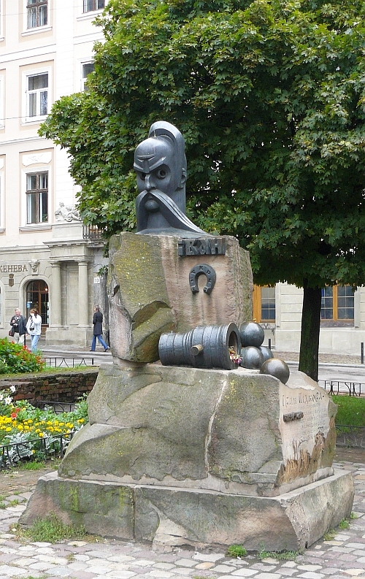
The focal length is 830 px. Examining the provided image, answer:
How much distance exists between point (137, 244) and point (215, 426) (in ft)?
5.62

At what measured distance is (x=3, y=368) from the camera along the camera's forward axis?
46.5 feet

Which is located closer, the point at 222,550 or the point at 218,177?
the point at 222,550

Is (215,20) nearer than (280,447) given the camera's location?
No

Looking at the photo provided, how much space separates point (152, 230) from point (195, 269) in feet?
2.33

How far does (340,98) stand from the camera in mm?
10461

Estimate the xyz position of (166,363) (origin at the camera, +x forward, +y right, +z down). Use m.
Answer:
(6.92, -0.14, 0.62)

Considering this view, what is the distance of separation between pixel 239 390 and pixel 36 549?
1.99 meters

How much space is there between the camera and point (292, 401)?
21.6 ft

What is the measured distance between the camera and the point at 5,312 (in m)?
35.3

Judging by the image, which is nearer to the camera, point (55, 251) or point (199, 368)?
point (199, 368)

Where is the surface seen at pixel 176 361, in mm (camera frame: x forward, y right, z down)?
(6848, -51, 590)

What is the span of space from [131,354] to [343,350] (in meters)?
21.2

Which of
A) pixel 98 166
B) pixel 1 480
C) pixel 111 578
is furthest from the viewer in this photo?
pixel 98 166

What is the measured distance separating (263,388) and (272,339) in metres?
22.8

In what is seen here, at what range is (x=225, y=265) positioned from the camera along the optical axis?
706 cm

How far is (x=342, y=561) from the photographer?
6062 mm

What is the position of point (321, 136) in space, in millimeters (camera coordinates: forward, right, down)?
(10477, 1755, -1926)

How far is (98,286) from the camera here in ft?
105

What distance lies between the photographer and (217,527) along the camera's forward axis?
624 cm

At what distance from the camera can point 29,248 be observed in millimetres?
34250

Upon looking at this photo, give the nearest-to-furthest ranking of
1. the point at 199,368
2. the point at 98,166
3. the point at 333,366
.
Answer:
the point at 199,368 → the point at 98,166 → the point at 333,366

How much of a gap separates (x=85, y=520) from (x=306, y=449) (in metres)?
1.90
